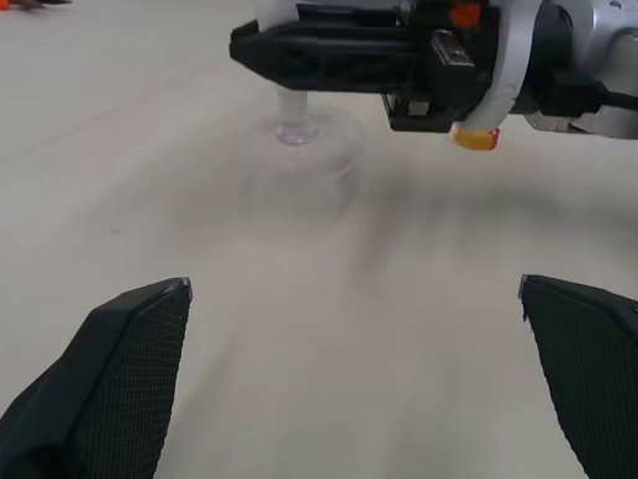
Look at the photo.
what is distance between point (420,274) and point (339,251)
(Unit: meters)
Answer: It's about 0.047 m.
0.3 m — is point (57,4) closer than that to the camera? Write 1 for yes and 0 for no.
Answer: 0
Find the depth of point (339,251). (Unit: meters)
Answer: 0.283 m, roughly.
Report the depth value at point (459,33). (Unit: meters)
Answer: 0.197 m or so.
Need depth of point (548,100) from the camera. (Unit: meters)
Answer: 0.213 m or so.
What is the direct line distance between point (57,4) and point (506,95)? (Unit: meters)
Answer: The distance is about 0.671 m.
